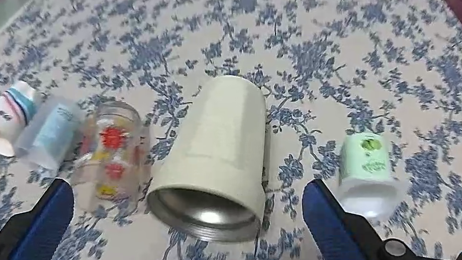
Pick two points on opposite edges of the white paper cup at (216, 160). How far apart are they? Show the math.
True size ≈ 15.2 cm
Edge pixels: (197, 237), (238, 76)
Size in the image = sqrt((238 - 197)^2 + (237 - 76)^2) = 166 px
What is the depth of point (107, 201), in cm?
29.1
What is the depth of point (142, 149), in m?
0.31
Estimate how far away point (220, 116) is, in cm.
24.8
